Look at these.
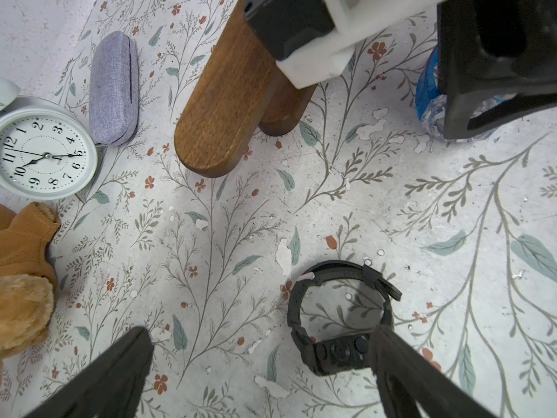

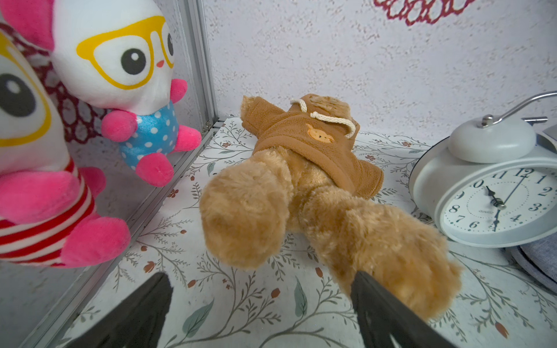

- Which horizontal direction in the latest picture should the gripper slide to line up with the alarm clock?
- right
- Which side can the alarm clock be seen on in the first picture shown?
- left
